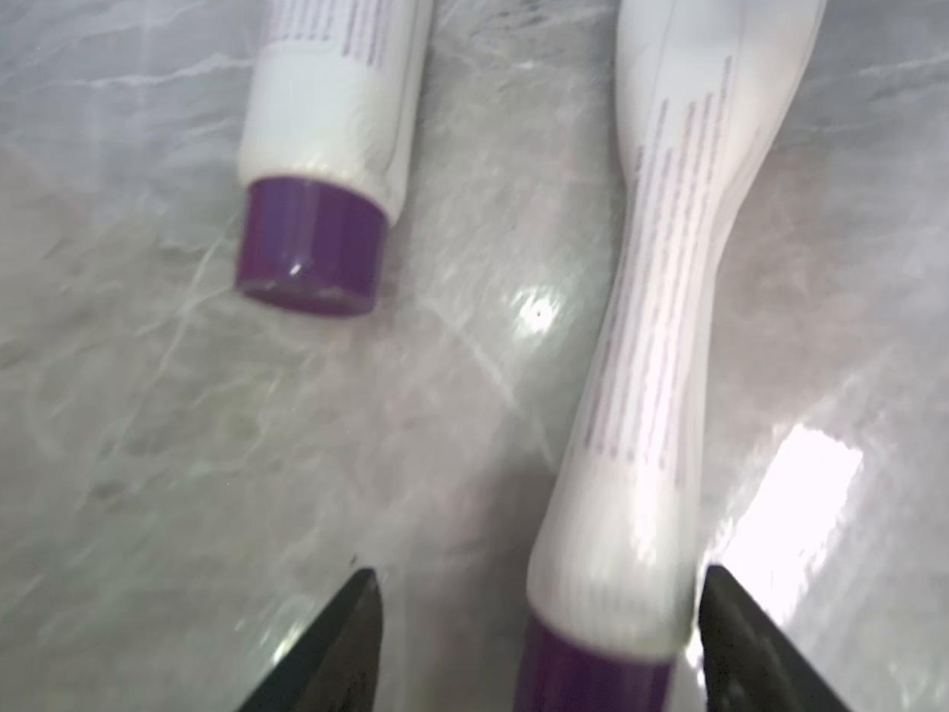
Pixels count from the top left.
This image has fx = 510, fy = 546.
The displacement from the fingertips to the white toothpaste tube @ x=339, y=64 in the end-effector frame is 4.4 cm left, 8.3 cm up and 5.4 cm forward.
